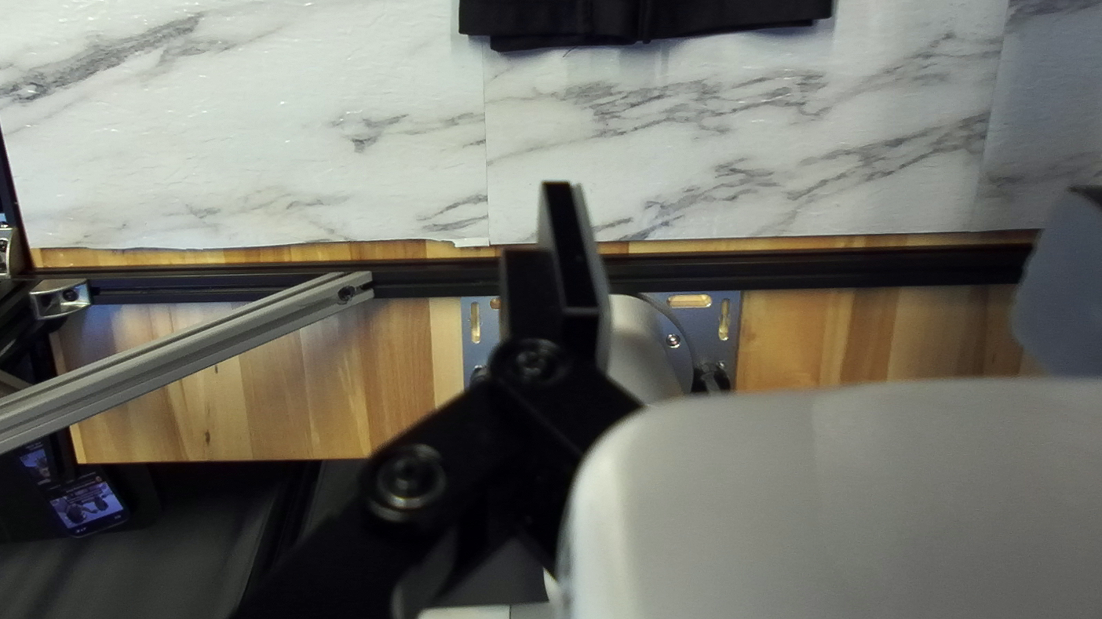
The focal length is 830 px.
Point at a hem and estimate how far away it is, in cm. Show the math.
Position in the image: (658, 23)
Edges: (459, 18), (832, 10)
Apparent size = sqrt((832 - 459)^2 + (18 - 10)^2) = 373 px
True size ≈ 21.2 cm
Depth = focal length * true size / apparent size = 830 * 21.2 / 373 = 47.2 cm
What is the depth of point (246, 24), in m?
0.498
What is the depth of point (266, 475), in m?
1.074
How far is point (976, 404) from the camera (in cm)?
7.8
